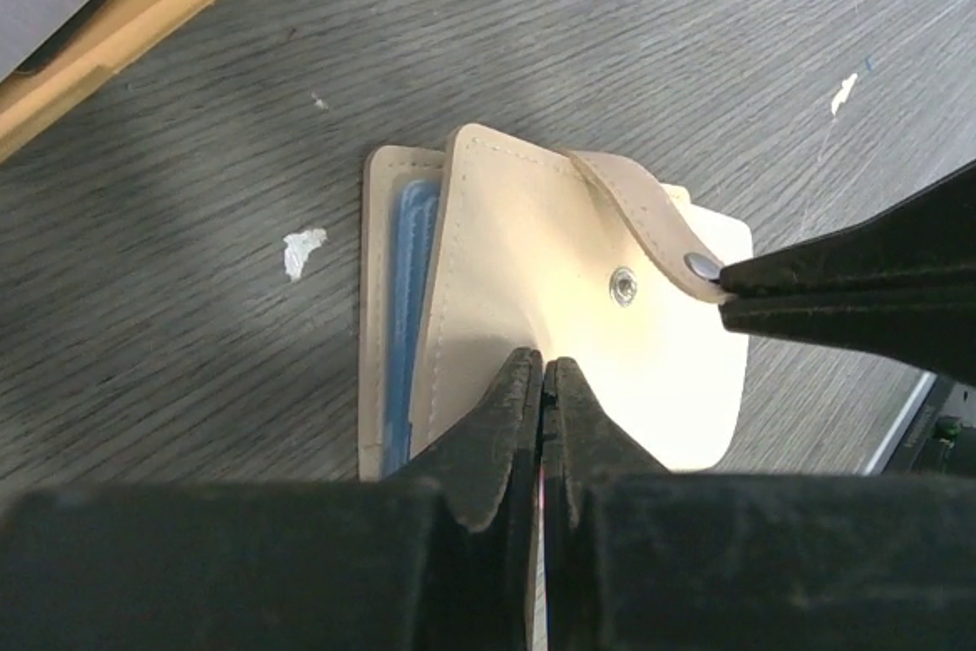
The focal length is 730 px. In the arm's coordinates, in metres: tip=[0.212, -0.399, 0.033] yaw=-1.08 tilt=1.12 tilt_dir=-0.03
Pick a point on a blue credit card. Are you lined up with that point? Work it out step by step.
Blue credit card: pixel (416, 211)
Where the gripper would land if it went straight down: (538, 368)
Offset right in the image ≈ -0.022 m
Offset up in the image ≈ 0.031 m
Image right, in the arm's axes = (cos(yaw), sin(yaw)) = (cos(-1.08), sin(-1.08)) = (0.471, -0.882)
Image up, in the arm's axes = (-sin(yaw), cos(yaw)) = (0.882, 0.471)
Move = offset right · image right + offset up · image up = -0.022 · (0.471, -0.882) + 0.031 · (0.882, 0.471) = (0.017, 0.034) m
New position = tip + move = (0.212, -0.399) + (0.017, 0.034) = (0.229, -0.365) m
Length of the move = √(0.017² + 0.034²) = 0.038 m
Lined up (within 0.02 m)? 0.038 ≥ 0.02, so no
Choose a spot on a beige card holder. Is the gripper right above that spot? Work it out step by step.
Beige card holder: pixel (578, 251)
Where the gripper would land if it went straight down: (538, 368)
Offset right in the image ≈ 0.010 m
Offset up in the image ≈ 0.024 m
Image right, in the arm's axes = (cos(yaw), sin(yaw)) = (cos(-1.08), sin(-1.08)) = (0.471, -0.882)
Image up, in the arm's axes = (-sin(yaw), cos(yaw)) = (0.882, 0.471)
Move = offset right · image right + offset up · image up = 0.010 · (0.471, -0.882) + 0.024 · (0.882, 0.471) = (0.026, 0.002) m
New position = tip + move = (0.212, -0.399) + (0.026, 0.002) = (0.238, -0.397) m
Length of the move = √(0.026² + 0.002²) = 0.026 m
Lined up (within 0.02 m)? 0.026 ≥ 0.02, so no
